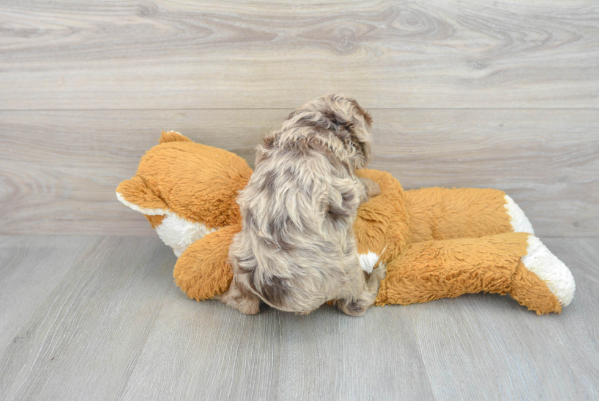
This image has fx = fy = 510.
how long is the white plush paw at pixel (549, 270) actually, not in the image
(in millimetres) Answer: 98 millimetres
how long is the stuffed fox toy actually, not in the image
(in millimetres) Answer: 627 millimetres
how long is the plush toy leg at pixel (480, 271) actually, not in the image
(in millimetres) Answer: 239 millimetres
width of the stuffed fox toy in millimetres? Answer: 180 millimetres
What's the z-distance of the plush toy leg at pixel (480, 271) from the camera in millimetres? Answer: 671 millimetres
